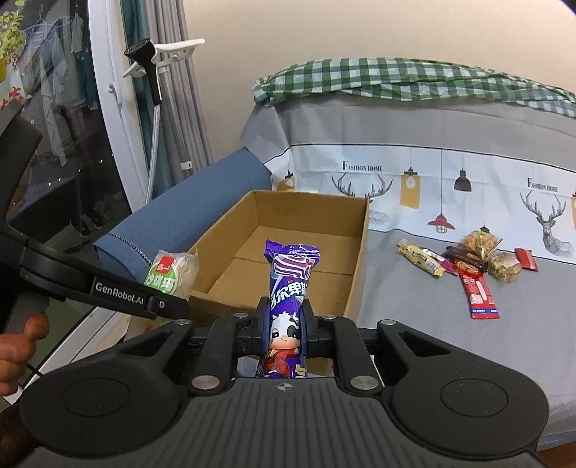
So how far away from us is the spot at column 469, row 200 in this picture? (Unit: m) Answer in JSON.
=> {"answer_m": 0.635}
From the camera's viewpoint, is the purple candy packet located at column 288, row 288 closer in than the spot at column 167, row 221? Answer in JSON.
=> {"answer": true}
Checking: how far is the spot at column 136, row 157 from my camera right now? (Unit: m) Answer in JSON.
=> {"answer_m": 1.087}
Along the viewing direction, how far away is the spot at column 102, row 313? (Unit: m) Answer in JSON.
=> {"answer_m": 1.010}
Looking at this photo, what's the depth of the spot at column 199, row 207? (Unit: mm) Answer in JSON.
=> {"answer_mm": 565}
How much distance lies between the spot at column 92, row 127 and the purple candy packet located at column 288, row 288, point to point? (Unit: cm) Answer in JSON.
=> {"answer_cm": 149.5}
